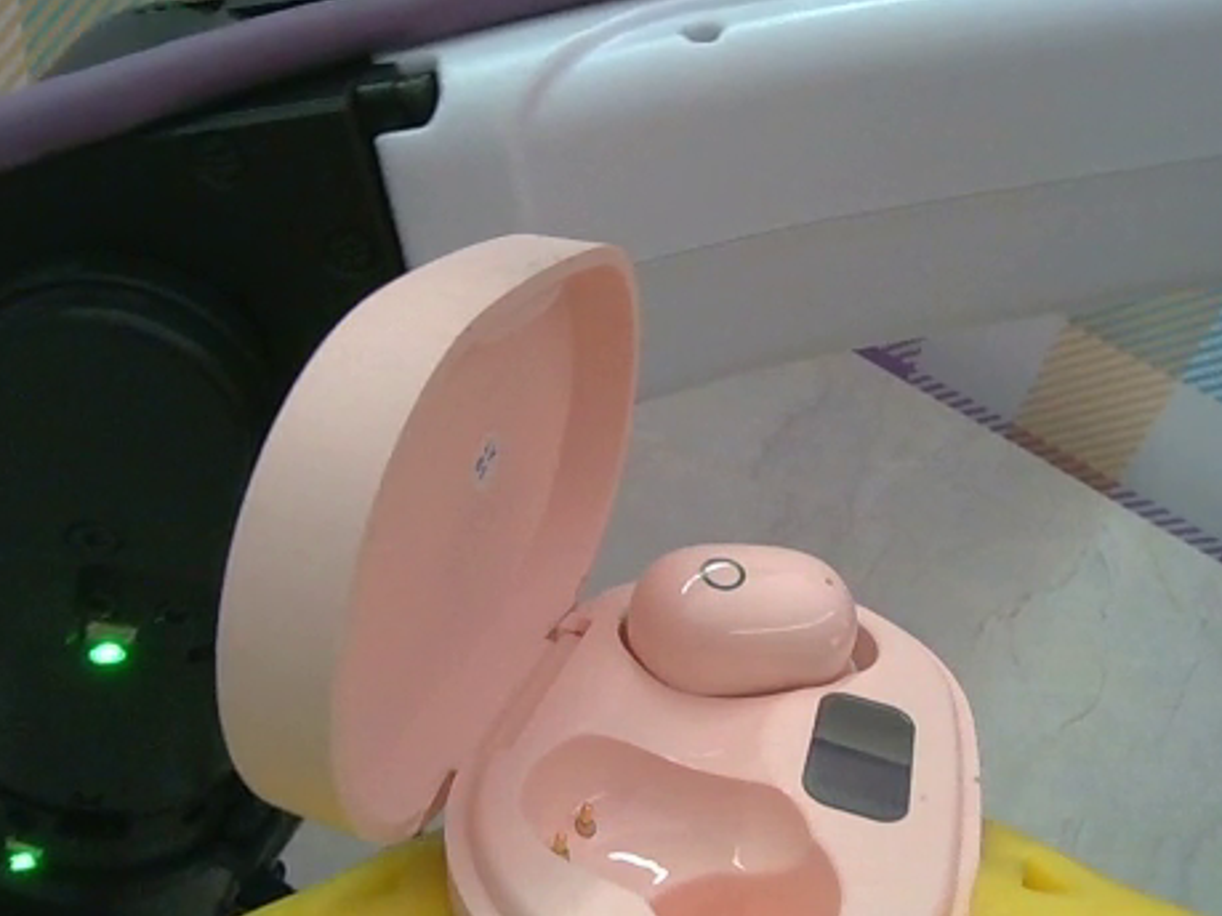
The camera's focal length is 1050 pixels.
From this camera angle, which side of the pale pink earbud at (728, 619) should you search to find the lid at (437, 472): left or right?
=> left
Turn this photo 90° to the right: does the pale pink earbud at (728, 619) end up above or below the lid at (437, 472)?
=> below
